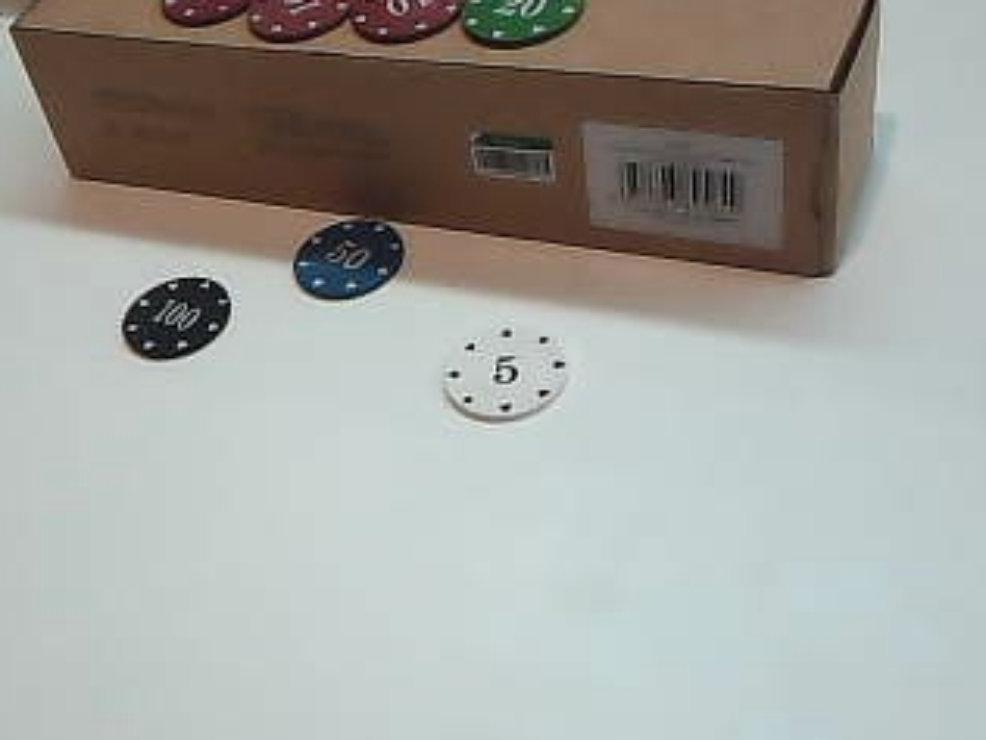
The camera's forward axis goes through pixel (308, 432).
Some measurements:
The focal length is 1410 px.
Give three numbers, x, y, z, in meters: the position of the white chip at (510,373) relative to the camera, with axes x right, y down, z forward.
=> (0.062, -0.018, 0.435)
